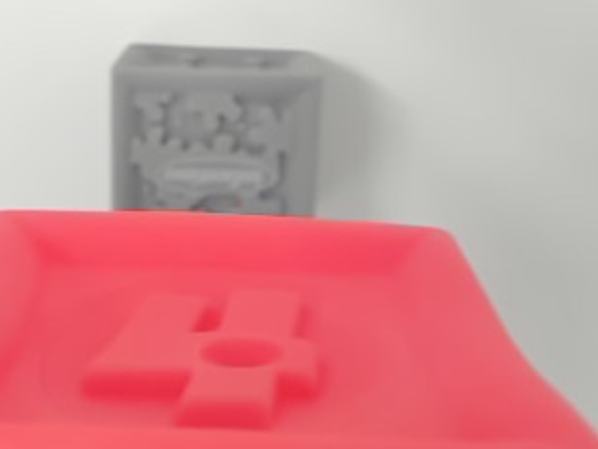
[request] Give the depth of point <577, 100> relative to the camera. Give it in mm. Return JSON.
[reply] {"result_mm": 311}
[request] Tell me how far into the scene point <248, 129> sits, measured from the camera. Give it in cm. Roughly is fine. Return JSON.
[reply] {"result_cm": 26}
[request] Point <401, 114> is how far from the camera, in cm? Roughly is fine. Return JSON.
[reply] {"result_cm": 31}
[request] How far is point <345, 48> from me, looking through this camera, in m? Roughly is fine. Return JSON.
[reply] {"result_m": 0.30}
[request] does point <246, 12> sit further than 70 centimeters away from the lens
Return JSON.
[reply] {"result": false}
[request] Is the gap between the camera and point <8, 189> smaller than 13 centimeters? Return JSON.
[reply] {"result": false}
